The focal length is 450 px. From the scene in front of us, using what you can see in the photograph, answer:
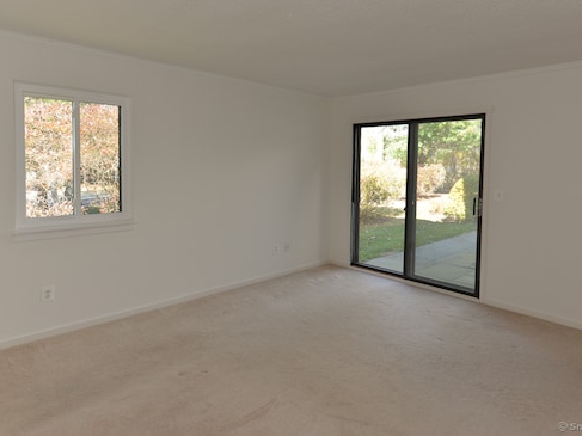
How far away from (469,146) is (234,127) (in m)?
2.47

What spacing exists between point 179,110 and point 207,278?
173cm

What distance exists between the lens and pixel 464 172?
15.2 feet

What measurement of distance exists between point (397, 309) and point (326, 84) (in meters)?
2.52

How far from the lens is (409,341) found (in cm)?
355

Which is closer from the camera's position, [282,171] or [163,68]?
[163,68]

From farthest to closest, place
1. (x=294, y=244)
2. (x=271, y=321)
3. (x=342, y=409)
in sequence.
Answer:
(x=294, y=244)
(x=271, y=321)
(x=342, y=409)

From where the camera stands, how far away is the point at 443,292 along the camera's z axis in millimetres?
4834

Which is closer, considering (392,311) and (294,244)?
(392,311)

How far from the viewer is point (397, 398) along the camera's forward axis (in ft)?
8.82

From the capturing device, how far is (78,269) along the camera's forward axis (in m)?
3.77

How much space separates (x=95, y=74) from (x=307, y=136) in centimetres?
267

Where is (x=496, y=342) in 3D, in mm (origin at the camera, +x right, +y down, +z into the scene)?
(1652, 999, 3541)

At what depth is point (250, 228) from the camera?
16.6ft

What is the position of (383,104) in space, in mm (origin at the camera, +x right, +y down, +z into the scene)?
(1102, -1357, 5300)

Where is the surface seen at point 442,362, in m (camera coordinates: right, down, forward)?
(1.09, 1.04, 3.18)

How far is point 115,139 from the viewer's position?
12.9 ft

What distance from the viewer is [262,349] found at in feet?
11.1

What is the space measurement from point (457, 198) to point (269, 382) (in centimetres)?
295

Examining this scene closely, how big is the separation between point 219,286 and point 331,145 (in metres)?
2.47

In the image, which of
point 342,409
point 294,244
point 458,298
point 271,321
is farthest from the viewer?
point 294,244

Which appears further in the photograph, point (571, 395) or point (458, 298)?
point (458, 298)

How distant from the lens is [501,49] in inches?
134
